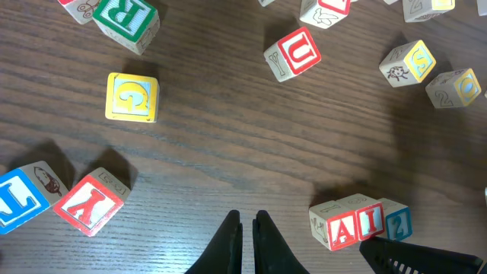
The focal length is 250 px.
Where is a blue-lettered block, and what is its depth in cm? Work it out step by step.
Pixel: (33, 189)
Edges: (9, 172), (36, 215)
Apparent size = sqrt((36 - 9)**2 + (215 - 172)**2) = 51 px
Actual size ~ 3.0 cm
Distance = focal length * actual size / apparent size = 250 * 3.0 / 51 = 14.7 cm
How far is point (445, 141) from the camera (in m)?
0.284
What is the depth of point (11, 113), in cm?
16.8
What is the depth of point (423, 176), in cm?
27.7
